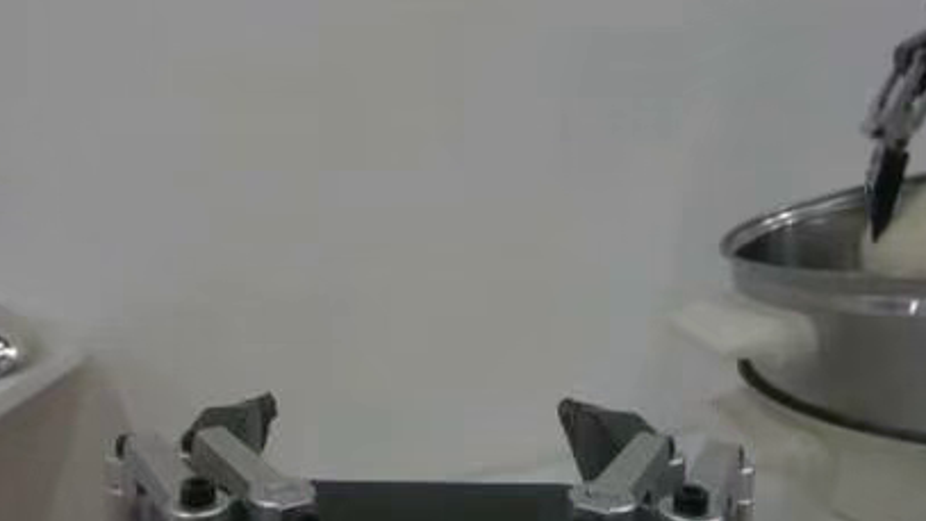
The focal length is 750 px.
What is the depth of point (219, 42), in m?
0.685
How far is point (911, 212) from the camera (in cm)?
43.1
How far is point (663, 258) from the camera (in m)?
0.688
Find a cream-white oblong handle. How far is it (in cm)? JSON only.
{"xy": [763, 333], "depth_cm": 35.8}
